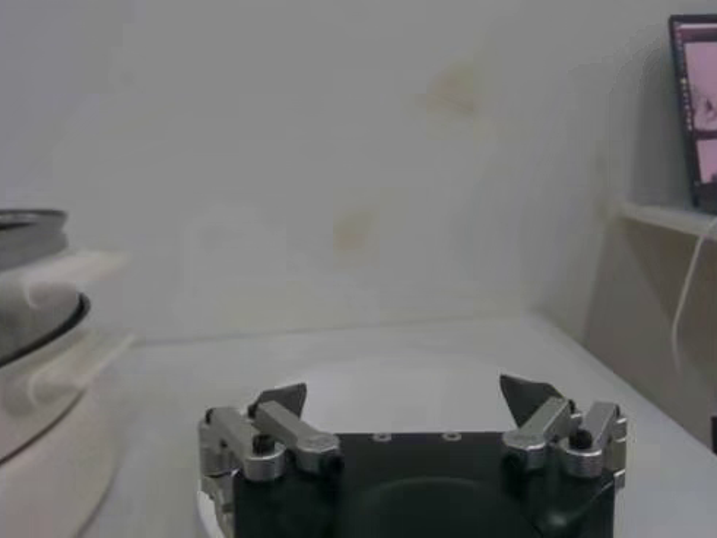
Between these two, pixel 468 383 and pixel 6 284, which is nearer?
pixel 6 284

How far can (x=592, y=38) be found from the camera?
2.077ft

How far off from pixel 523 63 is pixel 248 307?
1.640 ft

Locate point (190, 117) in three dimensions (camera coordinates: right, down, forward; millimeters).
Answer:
(-210, -190, 618)

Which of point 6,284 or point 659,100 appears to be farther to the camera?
point 659,100

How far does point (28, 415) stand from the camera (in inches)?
11.96

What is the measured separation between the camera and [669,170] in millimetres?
683

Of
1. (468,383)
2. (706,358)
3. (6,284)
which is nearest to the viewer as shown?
(6,284)

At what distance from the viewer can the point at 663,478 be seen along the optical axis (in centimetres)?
35.8

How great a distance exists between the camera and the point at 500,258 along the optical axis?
696mm

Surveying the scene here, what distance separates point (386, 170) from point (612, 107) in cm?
33.1

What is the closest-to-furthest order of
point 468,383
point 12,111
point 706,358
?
point 468,383
point 12,111
point 706,358

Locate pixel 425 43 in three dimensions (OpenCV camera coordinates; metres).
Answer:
(0.087, -0.290, 0.618)

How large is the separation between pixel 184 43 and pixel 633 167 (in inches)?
24.72

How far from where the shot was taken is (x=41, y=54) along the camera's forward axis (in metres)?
0.59

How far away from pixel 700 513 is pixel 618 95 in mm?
544

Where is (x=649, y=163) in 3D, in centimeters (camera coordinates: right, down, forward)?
(42.4, -15.4, 67.8)

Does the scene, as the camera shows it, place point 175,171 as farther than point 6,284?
Yes

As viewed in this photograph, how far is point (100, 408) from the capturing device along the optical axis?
0.40 m

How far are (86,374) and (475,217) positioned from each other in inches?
20.45

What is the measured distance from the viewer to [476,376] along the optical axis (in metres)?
0.52

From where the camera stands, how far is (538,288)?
0.71 m

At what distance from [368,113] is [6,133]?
1.461ft
